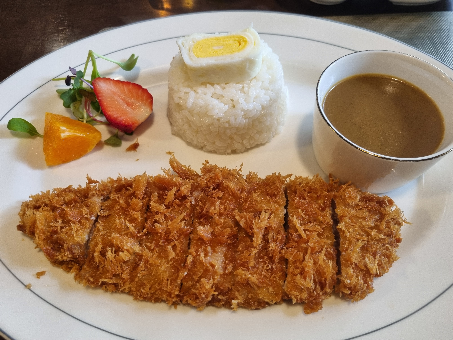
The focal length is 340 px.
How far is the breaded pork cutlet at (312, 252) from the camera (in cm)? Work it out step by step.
Edges: (306, 177), (310, 313)
True size ≈ 7.4 cm
Apparent size = √((310 − 306)² + (313 − 177)²) = 136 px
Depth = focal length × true size ÷ apparent size = 340 × 7.4 ÷ 136 = 18.5 cm
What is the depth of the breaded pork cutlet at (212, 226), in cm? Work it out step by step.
Edges: (220, 167), (202, 309)
True size ≈ 8.0 cm
Apparent size = √((220 − 202)² + (309 − 167)²) = 143 px
Depth = focal length × true size ÷ apparent size = 340 × 8.0 ÷ 143 = 19.0 cm
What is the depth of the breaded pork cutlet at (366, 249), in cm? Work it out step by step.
Edges: (350, 182), (352, 301)
True size ≈ 6.4 cm
Apparent size = √((352 − 350)² + (301 − 182)²) = 119 px
Depth = focal length × true size ÷ apparent size = 340 × 6.4 ÷ 119 = 18.3 cm
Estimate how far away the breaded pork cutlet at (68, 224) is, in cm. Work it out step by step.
Edges: (87, 175), (55, 265)
True size ≈ 5.5 cm
Apparent size = √((87 − 55)² + (265 − 175)²) = 96 px
Depth = focal length × true size ÷ apparent size = 340 × 5.5 ÷ 96 = 19.5 cm
